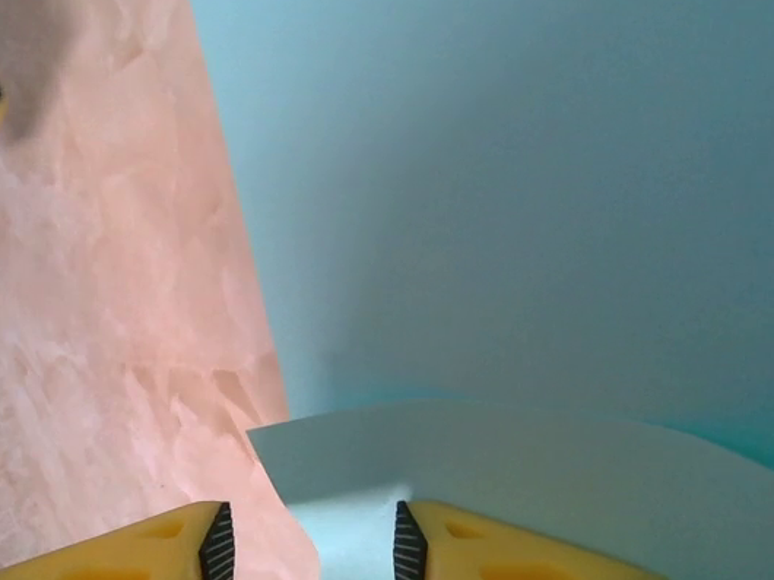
Q: you need to point at the paper at x=657, y=498 - up or down in your camera picture?
A: Up.
Q: How far should the hand move laterally to line up with the paper at x=657, y=498?
A: Right 39mm.
Q: Depth estimate for the paper at x=657, y=498, please.
A: 65mm.
